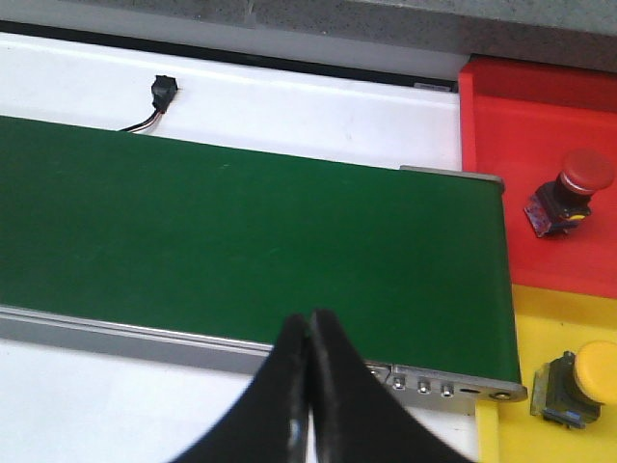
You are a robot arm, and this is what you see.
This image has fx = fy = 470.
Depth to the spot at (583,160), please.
Roughly 35.2 centimeters
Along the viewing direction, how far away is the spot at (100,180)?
Roughly 33.8 centimeters
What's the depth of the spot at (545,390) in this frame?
Roughly 31.4 centimeters
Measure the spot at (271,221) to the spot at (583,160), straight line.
Roughly 23.4 centimeters
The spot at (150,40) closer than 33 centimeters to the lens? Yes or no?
No
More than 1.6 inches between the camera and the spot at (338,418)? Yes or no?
Yes
